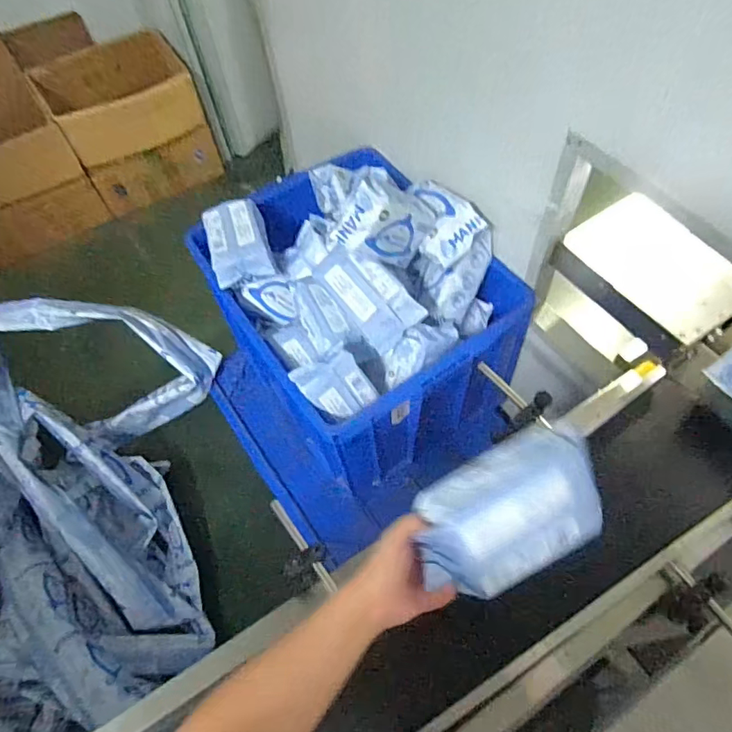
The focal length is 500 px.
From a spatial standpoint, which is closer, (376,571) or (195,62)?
(376,571)

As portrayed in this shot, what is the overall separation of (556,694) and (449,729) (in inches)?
4.91

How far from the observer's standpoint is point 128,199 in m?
2.269

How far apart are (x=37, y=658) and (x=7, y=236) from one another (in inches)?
61.85

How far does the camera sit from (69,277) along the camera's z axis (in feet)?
7.282

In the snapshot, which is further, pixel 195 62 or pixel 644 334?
pixel 195 62

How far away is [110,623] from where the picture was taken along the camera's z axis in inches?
47.55

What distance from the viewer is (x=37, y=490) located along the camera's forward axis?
1.253 meters

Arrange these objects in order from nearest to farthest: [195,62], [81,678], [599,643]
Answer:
[599,643]
[81,678]
[195,62]

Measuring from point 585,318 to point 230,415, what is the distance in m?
1.144

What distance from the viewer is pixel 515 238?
37.05 inches

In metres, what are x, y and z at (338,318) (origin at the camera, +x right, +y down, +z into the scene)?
(-0.043, -0.072, 0.919)

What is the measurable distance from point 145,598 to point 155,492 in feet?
0.967

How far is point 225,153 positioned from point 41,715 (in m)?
2.124

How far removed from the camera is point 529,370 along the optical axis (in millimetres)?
1060

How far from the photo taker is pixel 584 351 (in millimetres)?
983

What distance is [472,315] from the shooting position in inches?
40.30

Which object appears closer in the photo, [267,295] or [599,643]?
[599,643]

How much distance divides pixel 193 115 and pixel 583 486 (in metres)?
2.249

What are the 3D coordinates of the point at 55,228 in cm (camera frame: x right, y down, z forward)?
(-119.2, -49.4, 213.2)

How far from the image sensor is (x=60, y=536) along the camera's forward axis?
4.153 feet

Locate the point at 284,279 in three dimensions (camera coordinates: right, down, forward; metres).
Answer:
(-0.155, -0.156, 1.046)

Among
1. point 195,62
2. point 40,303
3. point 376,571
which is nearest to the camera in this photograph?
point 376,571
